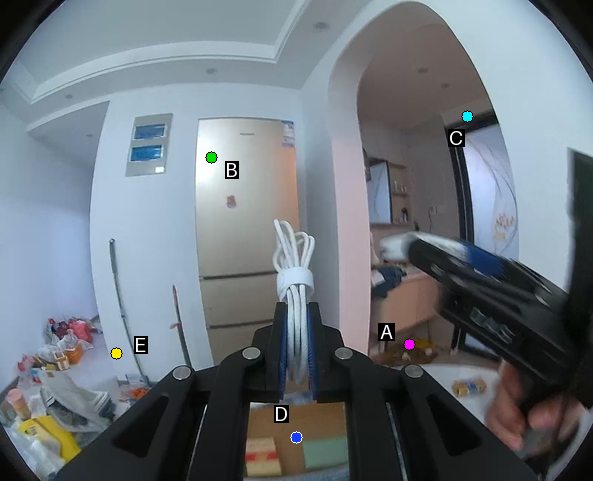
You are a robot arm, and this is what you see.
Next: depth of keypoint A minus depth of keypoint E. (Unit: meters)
Around 0.76 m.
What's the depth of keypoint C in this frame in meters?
Around 1.36 m.
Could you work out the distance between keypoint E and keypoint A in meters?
Around 2.68 m.
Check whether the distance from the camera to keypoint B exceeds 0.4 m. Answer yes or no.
Yes.
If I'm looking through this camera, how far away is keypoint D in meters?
Around 0.34 m.
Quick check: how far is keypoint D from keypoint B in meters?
Around 1.14 m.
